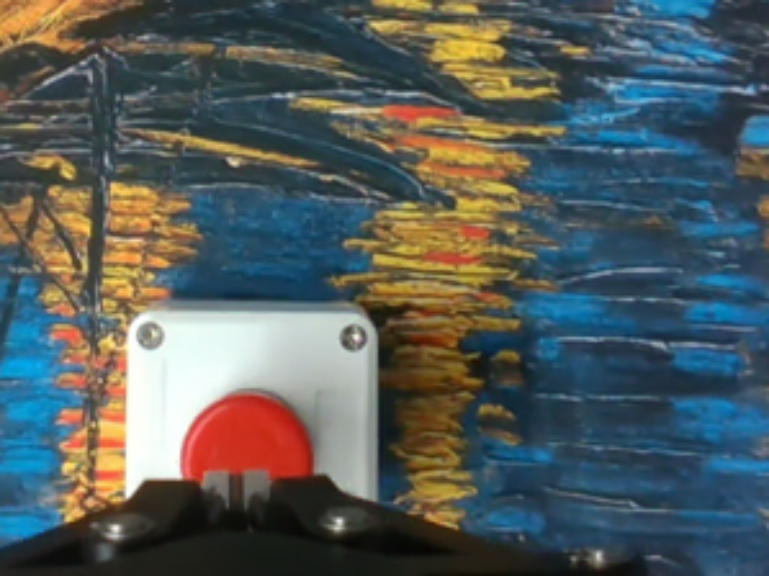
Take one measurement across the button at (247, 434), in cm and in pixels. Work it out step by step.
Physical size ~ 2.9 cm
Endpoints: (185, 436), (306, 433)
Size in pixels = sqrt((306 - 185)**2 + (436 - 433)**2) = 121 px
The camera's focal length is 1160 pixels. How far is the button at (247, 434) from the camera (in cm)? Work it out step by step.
Distance = focal length * physical size / size in pixels = 1160 * 2.9 / 121 = 27.8 cm
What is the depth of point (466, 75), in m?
0.37
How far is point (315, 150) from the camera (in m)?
0.37
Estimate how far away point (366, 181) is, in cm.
36.7
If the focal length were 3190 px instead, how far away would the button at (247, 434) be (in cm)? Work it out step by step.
Distance = focal length * physical size / size in pixels = 3190 * 2.9 / 121 = 76.5 cm
